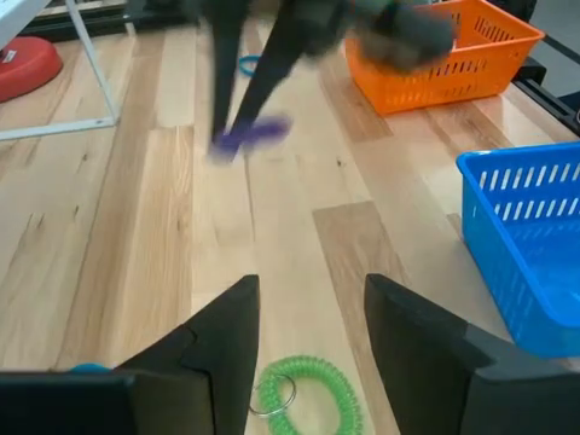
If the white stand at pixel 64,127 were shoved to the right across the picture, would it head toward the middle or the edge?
the middle
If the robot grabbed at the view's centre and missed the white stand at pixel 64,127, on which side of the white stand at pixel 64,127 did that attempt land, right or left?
right
